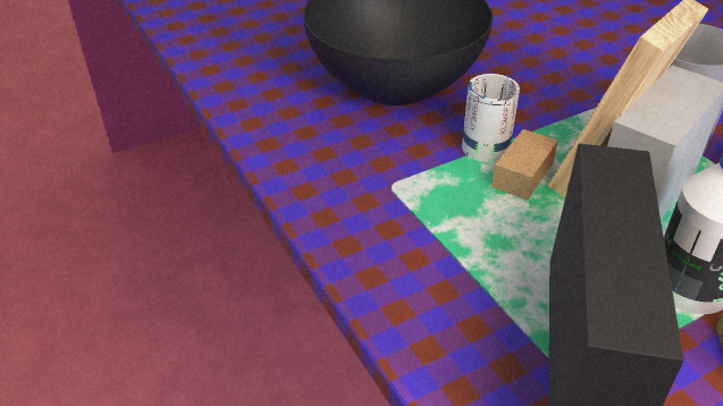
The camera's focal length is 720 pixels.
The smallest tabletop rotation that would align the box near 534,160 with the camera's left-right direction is 58°.
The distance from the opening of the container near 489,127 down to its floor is 7 centimeters.
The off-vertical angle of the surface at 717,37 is 1°.
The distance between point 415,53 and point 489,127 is 22 centimeters.
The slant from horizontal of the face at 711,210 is 55°.
